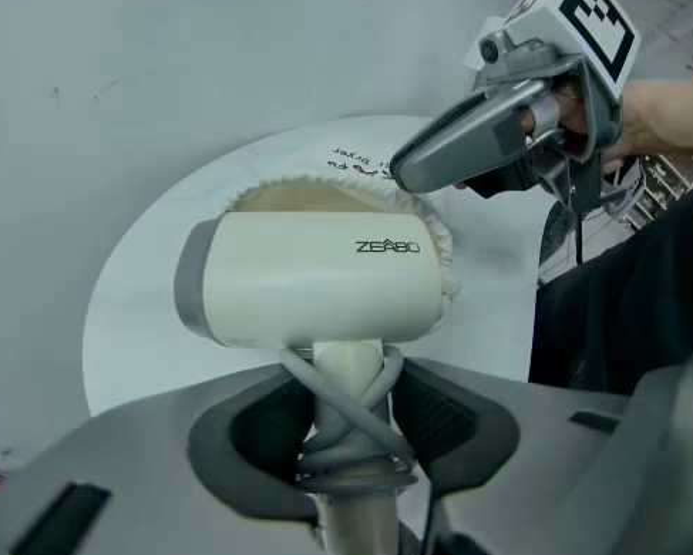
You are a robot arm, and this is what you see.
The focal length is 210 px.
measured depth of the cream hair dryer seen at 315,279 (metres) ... 0.093
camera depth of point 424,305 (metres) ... 0.098
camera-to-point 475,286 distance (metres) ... 0.226
